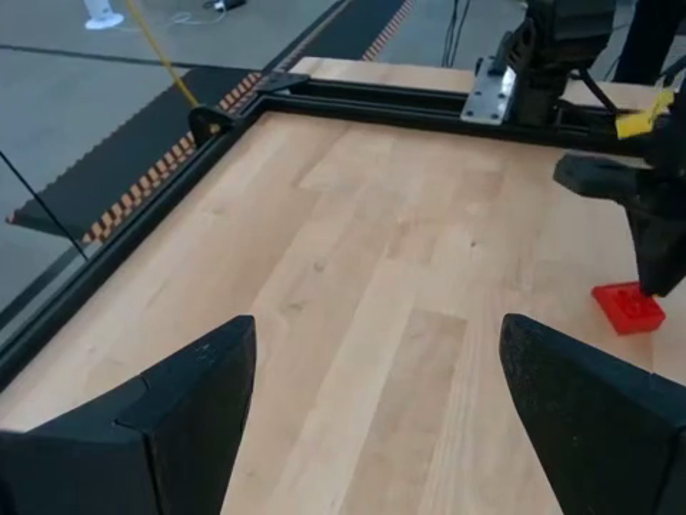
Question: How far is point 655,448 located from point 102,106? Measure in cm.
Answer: 305.8 centimeters.

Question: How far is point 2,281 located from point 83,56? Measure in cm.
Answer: 212.3 centimeters.

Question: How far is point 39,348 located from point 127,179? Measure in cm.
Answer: 186.0 centimeters.

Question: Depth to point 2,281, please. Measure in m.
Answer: 1.741 meters.

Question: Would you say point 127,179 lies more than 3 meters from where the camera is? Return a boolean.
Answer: False

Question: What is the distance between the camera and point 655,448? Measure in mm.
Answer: 62 millimeters.

